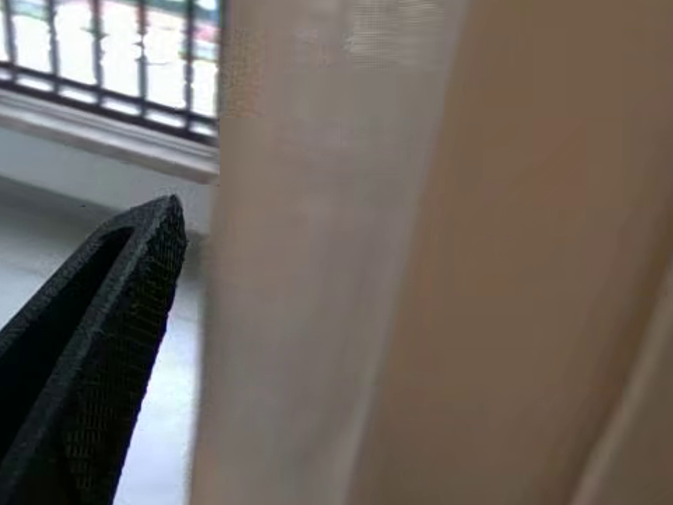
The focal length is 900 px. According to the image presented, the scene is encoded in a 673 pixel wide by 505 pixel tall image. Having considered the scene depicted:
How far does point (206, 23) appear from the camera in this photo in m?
2.256

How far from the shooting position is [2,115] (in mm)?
2430

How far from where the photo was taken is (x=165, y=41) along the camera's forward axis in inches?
92.13

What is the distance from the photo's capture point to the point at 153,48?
2.362 m

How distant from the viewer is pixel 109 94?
246.6 cm

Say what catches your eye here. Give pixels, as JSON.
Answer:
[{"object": "curtains", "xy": [416, 181]}]

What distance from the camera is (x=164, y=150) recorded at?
7.749ft

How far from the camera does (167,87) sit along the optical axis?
240.5cm
